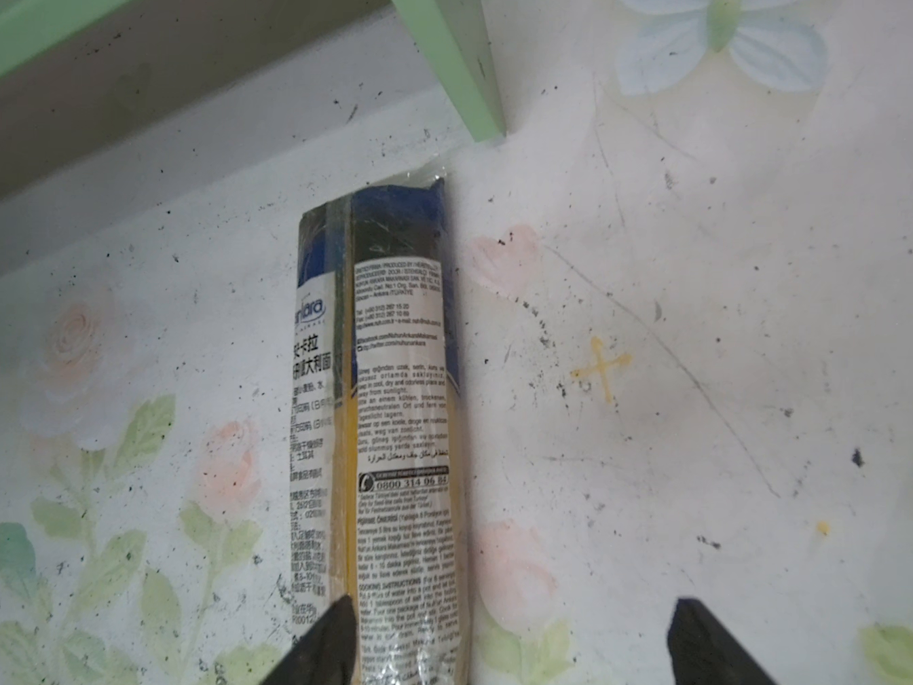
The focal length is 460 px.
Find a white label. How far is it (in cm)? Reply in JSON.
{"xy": [407, 600], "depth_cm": 16.7}
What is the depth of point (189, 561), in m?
0.23
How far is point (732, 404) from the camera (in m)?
0.17
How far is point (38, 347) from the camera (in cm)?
28.9
